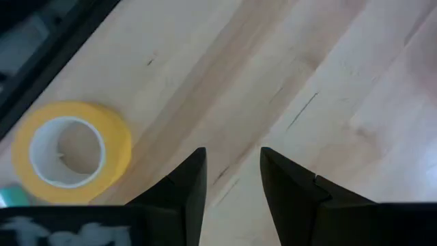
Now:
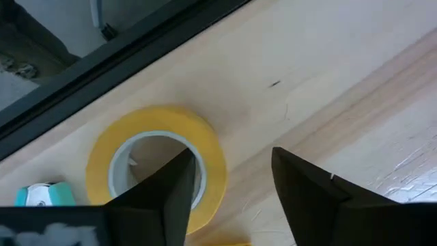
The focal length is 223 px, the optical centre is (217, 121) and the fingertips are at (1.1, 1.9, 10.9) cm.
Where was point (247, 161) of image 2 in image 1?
[148, 129]
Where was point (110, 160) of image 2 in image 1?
[28, 149]
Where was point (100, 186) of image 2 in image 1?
[32, 176]
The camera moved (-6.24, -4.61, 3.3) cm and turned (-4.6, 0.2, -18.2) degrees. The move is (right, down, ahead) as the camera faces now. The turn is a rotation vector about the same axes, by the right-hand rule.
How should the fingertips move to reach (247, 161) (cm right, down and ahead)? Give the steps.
Match in image 1: (148, 129)
Lens distortion: small
Corrected for the turn = (148, 129) rotated by (4.6, -0.2, 18.2) degrees = (151, 89)
Shift in x = 151 - 247 = -96 px
Pixels from centre = 151 - 217 = -66 px
Depth = (focal length * move right - pixels from centre * move ahead) / shift = (223 * (-6.24) - (-66) * 3.3) / (-96) = (-1391.52 - (-217.8)) / (-96) = -1173.72 / (-96) = 12.2 cm
Right of the camera = (x - centre x) * depth / focal length = (247 - 217) * 12.2 / 223 = 1.6 cm
Down from the camera = (y - centre y) * depth / focal length = (161 - 121) * 12.2 / 223 = 2.2 cm
From the fingertips = (right, down, depth) - fingertips = (1.6, 2.2, 12.2) - (1.1, 1.9, 10.9) = (0.5, 0.3, 1.3) cm
Between the fingers? maybe
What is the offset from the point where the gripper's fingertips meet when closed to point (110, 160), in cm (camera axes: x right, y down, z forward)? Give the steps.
Match in image 1: (28, 149)
Lens distortion: small
Corrected for the turn = (28, 149) rotated by (4.6, -0.2, 18.2) degrees = (29, 71)
Shift in y = 71 - 160 = -89 px
Pixels from centre = 71 - 121 = -50 px
Depth = (focal length * move down - pixels from centre * move ahead) / shift = (223 * (-4.61) - (-50) * 3.3) / (-89) = (-1028.03 - (-165)) / (-89) = -863.03 / (-89) = 9.7 cm
Right of the camera = (x - centre x) * depth / focal length = (110 - 217) * 9.7 / 223 = -4.7 cm
Down from the camera = (y - centre y) * depth / focal length = (160 - 121) * 9.7 / 223 = 1.7 cm
From the fingertips = (right, down, depth) - fingertips = (-4.7, 1.7, 9.7) - (1.1, 1.9, 10.9) = (-5.8, -0.2, -1.2) cm
Between the fingers? no
